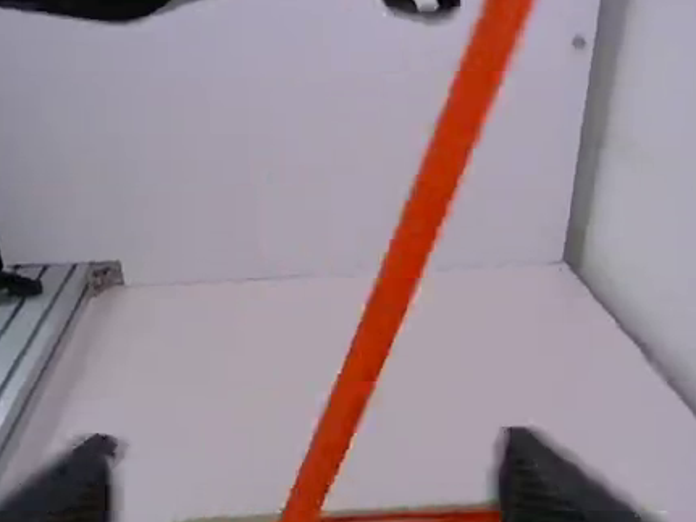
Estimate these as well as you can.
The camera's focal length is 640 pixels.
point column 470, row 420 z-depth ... 629 mm.
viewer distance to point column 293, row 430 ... 613 mm.
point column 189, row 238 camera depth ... 831 mm.
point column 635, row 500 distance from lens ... 552 mm.
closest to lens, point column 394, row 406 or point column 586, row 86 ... Point column 394, row 406.
